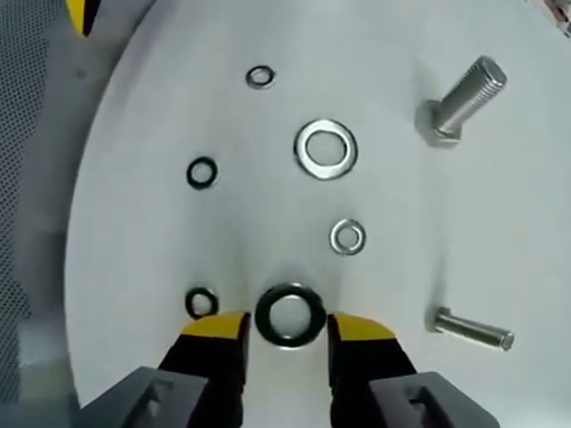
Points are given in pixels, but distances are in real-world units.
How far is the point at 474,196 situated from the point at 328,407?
0.512 ft

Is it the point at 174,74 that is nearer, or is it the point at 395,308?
the point at 395,308

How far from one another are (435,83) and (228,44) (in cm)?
15.4

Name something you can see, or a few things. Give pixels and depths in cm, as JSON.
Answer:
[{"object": "washers", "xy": [201, 302], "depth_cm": 12.6}, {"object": "thin small bolt", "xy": [472, 328], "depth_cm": 8.6}, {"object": "large bolt", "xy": [465, 101], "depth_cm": 10.0}]

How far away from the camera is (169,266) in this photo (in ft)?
0.423

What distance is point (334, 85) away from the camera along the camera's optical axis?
0.479 feet

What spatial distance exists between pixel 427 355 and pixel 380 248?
7.5cm

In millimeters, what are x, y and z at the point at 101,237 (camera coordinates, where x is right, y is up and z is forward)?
(-114, -16, 132)

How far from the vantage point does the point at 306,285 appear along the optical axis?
0.127m

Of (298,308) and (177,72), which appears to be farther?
(177,72)

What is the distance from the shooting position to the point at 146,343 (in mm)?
121

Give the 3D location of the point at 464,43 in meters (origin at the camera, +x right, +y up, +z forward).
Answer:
(0.171, 0.158, 0.158)

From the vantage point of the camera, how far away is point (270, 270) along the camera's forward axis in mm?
129

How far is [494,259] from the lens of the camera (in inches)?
5.03

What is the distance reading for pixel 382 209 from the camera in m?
0.133

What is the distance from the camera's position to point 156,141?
14.1 centimetres

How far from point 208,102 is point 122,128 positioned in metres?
0.064
